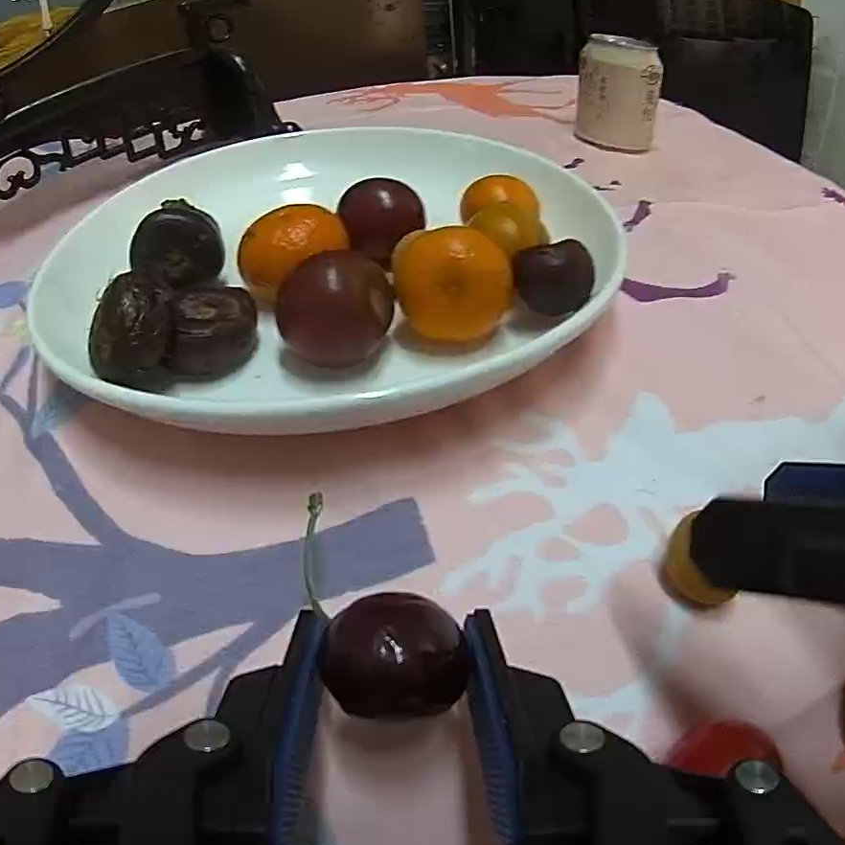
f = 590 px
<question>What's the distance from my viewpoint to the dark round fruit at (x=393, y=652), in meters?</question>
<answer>roughly 0.099 meters</answer>
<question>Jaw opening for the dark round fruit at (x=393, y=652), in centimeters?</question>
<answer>roughly 2.7 centimeters</answer>
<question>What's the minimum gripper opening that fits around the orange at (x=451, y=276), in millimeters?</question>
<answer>roughly 39 millimeters</answer>
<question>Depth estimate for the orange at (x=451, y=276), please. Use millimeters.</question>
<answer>roughly 182 millimeters</answer>
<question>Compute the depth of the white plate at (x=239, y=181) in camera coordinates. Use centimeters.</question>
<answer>roughly 29.8 centimeters</answer>
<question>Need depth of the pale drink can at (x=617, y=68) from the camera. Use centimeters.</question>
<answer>roughly 32.9 centimeters</answer>
